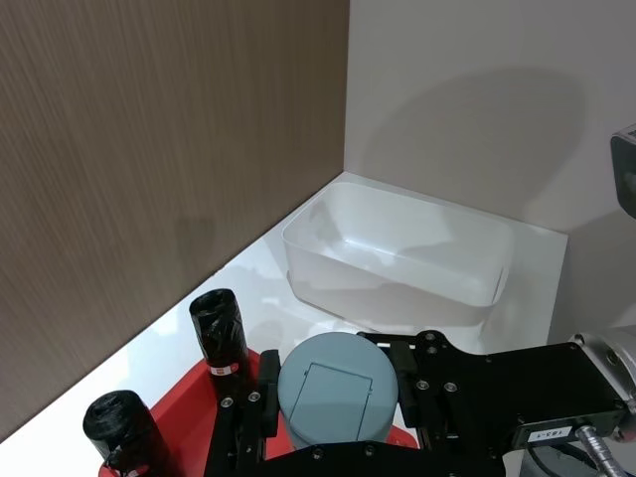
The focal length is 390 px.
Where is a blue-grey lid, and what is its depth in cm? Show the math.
Location: (336, 380)
Edge pixels: (278, 392), (395, 384)
Size in pixels = sqrt((395 - 278)^2 + (392 - 384)^2) = 117 px
Physical size ≈ 5.1 cm
Distance from the camera = focal length * physical size / size in pixels = 390 * 5.1 / 117 = 17.0 cm
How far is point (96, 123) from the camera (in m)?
0.416
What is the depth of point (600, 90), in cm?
61.2
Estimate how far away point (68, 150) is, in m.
0.400
